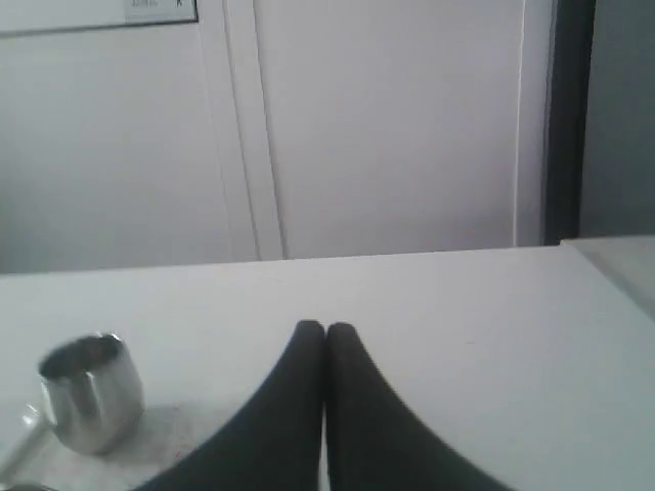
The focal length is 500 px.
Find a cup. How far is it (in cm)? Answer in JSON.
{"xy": [91, 405], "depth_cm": 40.1}
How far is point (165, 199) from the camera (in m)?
1.213
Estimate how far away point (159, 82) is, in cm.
112.9
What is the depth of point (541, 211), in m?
1.160
